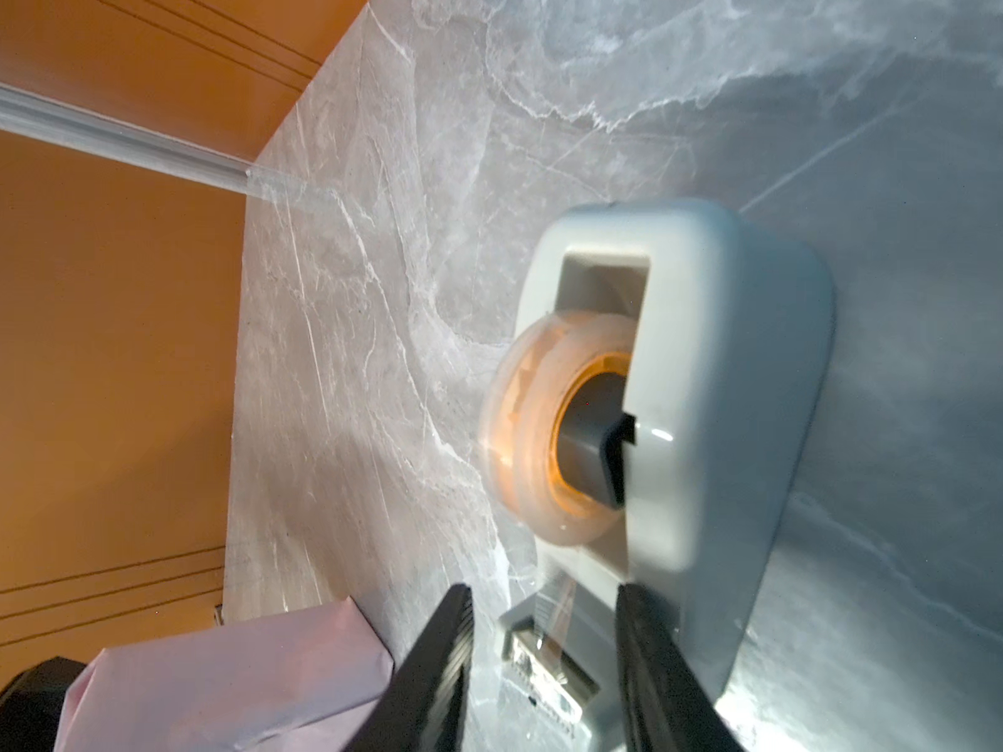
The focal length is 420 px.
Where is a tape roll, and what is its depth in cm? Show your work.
Position in the image: (575, 346)
Endpoints: (545, 540), (562, 312)
Apparent size = √((562 - 545)² + (540 - 312)²) = 229 px
Physical size ≈ 4.5 cm
Depth = focal length · physical size / apparent size = 420 · 4.5 / 229 = 8.3 cm
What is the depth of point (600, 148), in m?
0.15
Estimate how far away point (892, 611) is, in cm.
8.8
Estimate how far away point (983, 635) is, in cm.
7.9
